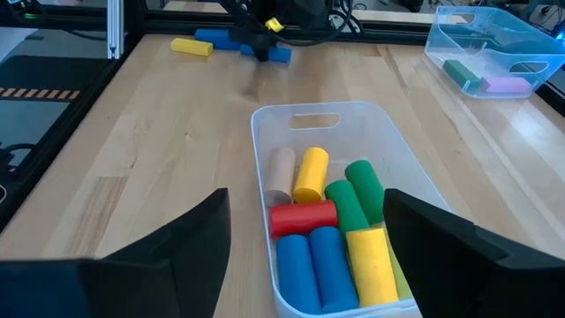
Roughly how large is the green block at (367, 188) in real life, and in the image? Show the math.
Actual span ≈ 6.9 cm
Endpoints: (354, 162), (383, 220)
Span in pixels = √((383 - 354)² + (220 - 162)²) = 65 px
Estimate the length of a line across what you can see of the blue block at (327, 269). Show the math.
Actual span ≈ 2.7 cm
Endpoints: (315, 272), (348, 266)
Span in pixels = √((348 - 315)² + (272 - 266)²) = 34 px
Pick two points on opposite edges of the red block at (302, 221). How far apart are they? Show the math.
Actual span ≈ 2.9 cm
Endpoints: (301, 203), (304, 234)
Span in pixels = √((304 - 301)² + (234 - 203)²) = 31 px
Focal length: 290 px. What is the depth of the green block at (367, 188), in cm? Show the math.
Distance = focal length · actual span / span in pixels = 290 · 6.9 / 65 = 30.8 cm
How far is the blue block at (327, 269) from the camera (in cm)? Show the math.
Distance = focal length · actual span / span in pixels = 290 · 2.7 / 34 = 23.0 cm
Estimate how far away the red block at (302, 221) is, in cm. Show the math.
Distance = focal length · actual span / span in pixels = 290 · 2.9 / 31 = 27.1 cm
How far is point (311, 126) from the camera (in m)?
0.338
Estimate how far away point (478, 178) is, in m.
0.345
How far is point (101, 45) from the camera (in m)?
0.515
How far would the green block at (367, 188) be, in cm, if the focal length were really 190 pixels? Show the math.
Distance = focal length · actual span / span in pixels = 190 · 6.9 / 65 = 20.2 cm
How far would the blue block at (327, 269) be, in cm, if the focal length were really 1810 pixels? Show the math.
Distance = focal length · actual span / span in pixels = 1810 · 2.7 / 34 = 143.7 cm
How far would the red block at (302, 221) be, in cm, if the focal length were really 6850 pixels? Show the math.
Distance = focal length · actual span / span in pixels = 6850 · 2.9 / 31 = 640.8 cm
